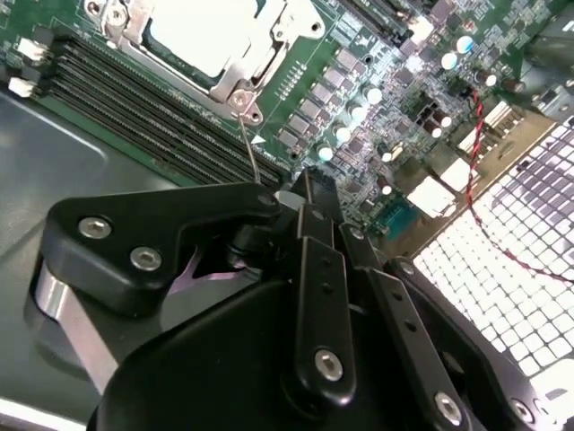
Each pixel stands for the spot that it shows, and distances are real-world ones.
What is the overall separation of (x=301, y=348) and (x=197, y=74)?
16.2cm

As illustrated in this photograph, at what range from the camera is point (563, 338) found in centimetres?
12.4

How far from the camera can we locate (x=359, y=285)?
0.099 metres

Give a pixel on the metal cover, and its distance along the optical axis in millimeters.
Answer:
(234, 80), 184 millimeters

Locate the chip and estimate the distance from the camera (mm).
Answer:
(202,31), 171 mm

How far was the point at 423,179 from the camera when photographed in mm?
193

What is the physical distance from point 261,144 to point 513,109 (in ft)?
0.447

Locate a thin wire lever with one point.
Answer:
(253, 160)

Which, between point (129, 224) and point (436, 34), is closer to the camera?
point (129, 224)

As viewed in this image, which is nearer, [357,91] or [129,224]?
[129,224]

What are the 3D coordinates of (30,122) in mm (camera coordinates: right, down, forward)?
(-134, -48, 186)

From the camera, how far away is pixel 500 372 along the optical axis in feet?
0.279

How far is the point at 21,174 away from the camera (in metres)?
0.158

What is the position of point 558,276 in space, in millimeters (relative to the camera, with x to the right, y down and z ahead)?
(102, 23, 134)

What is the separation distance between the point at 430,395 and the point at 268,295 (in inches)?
1.46

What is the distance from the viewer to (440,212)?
20.0cm

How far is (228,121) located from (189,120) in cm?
2.1

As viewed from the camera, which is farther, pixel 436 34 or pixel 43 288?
pixel 436 34

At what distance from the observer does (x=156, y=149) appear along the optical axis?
0.207m

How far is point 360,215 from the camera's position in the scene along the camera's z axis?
0.769ft
